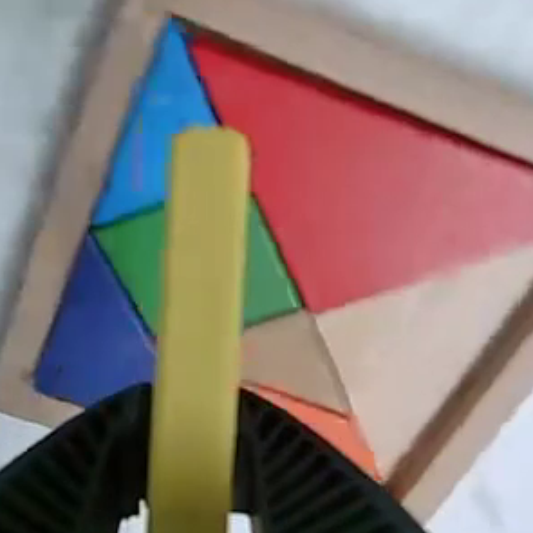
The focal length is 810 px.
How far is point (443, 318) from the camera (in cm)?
18.8
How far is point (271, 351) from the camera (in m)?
0.189
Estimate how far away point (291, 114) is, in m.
0.158
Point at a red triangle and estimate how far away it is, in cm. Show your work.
Pixel: (378, 199)
Opposite edges: (334, 306), (410, 118)
Size in the image = sqrt((410 - 334)^2 + (306 - 118)^2) = 203 px
Physical size ≈ 4.4 cm
Distance = focal length * physical size / size in the image = 810 * 4.4 / 203 = 17.6 cm
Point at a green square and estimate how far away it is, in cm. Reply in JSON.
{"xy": [130, 243], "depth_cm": 17.4}
